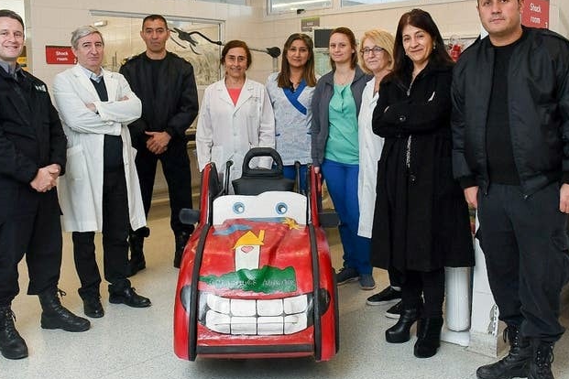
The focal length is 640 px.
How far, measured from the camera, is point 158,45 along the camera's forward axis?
4.30 metres

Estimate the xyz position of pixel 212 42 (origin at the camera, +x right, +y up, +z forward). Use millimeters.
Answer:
(-747, 1517, 6529)

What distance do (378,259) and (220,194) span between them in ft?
3.01

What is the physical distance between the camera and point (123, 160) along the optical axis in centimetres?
347

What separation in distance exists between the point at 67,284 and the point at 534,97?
10.0 feet

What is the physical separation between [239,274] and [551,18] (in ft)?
6.37

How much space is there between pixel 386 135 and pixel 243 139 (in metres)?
1.33

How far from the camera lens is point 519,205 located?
244 centimetres

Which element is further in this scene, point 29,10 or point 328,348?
point 29,10

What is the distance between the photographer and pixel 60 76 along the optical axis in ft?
10.9

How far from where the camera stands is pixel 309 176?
325cm

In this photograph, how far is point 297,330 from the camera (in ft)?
8.19

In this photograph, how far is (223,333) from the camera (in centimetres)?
249

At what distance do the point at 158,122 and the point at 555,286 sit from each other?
9.10 feet

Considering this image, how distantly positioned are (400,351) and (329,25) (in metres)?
5.27

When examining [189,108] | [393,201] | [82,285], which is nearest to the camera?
[393,201]

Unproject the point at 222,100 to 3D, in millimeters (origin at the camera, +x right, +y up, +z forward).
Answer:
(-398, 570, 4045)

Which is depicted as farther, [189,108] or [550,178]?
[189,108]

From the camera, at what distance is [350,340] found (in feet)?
10.4

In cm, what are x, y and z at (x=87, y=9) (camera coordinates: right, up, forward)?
(-167, 152, 533)

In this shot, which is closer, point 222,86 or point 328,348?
point 328,348

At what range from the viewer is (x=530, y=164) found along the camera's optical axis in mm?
2357

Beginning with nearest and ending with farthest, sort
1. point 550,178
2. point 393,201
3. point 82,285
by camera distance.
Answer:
point 550,178 < point 393,201 < point 82,285
